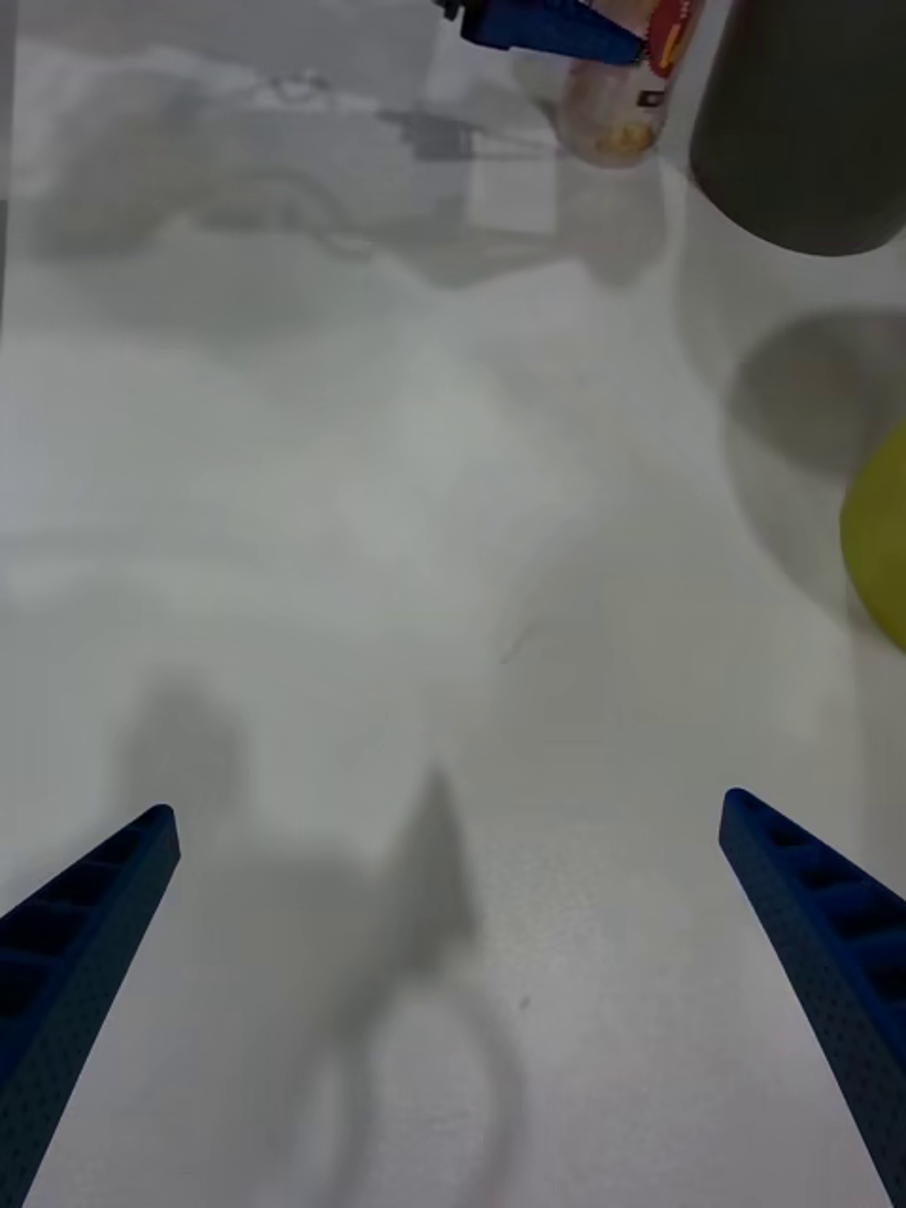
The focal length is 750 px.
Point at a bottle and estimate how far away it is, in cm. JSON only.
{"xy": [603, 116], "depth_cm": 47.6}
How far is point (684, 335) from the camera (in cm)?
45.0
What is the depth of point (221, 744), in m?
0.32
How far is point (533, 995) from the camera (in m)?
0.30
